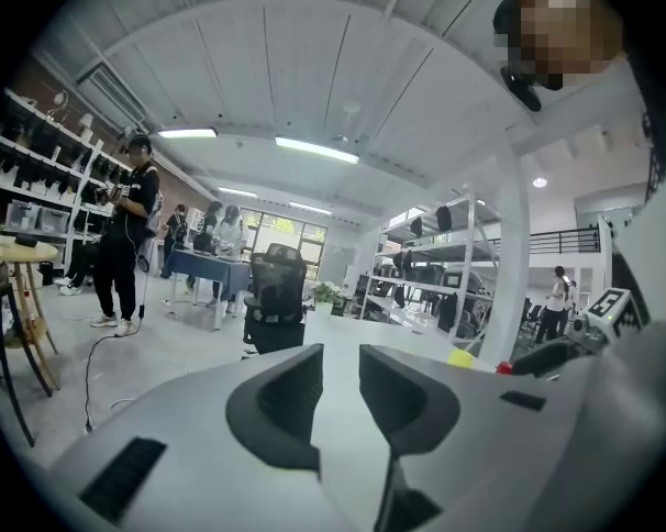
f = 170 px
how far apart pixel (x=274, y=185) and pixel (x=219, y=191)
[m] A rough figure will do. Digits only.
2.0
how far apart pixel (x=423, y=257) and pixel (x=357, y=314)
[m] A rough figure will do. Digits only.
1.9
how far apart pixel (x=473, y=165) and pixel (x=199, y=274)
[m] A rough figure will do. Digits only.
3.5
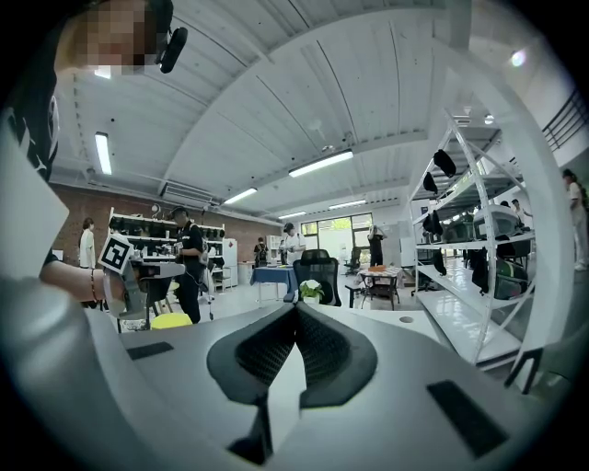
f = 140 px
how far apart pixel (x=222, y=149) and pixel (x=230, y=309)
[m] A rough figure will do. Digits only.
2.9
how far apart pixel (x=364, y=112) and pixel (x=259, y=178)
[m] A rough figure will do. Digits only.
2.5
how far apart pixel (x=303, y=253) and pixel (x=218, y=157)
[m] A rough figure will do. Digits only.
2.4
